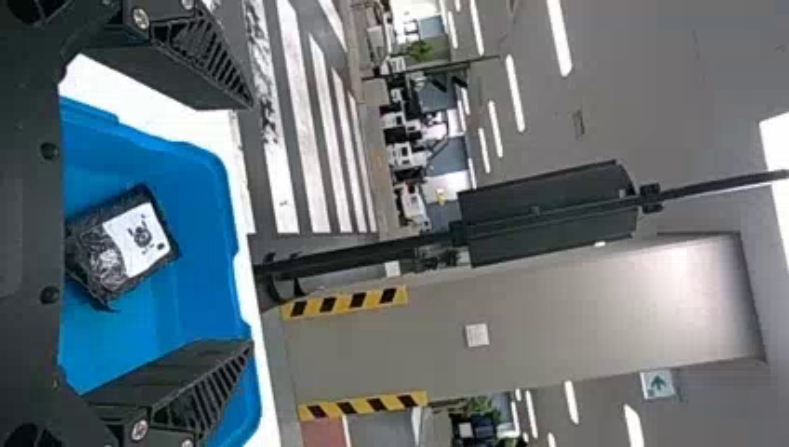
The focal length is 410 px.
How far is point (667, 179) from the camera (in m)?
2.894
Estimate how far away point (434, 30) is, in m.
9.328
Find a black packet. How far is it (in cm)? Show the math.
Pixel: (121, 246)
Endpoints: (96, 207), (137, 286)
Span in pixels = √((137 - 96)² + (286 - 207)²) = 89 px
Actual span ≈ 8.1 cm
Depth = focal length × actual span / span in pixels = 410 × 8.1 / 89 = 37.3 cm
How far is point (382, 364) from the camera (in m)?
2.429
